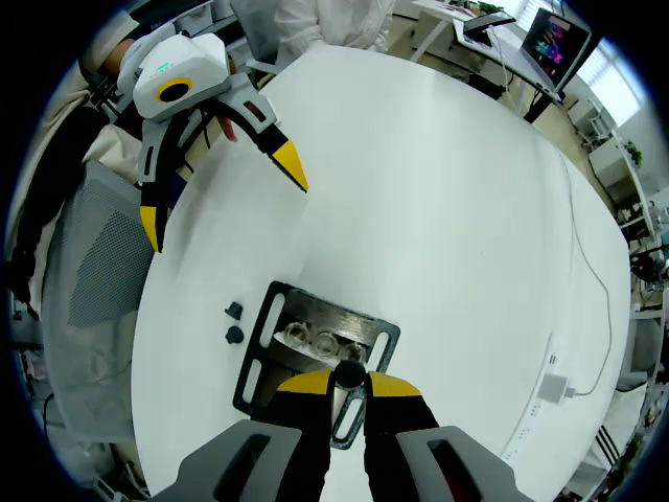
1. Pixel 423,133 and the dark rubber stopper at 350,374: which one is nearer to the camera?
The dark rubber stopper at 350,374.
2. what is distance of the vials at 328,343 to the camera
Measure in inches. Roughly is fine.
Approximately 6 inches.
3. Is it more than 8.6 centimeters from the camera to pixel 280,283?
Yes.
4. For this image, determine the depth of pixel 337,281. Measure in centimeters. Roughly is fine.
Approximately 22 centimeters.
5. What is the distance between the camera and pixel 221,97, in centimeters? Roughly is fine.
Approximately 12 centimeters.
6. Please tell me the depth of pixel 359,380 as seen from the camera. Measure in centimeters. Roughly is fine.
Approximately 12 centimeters.
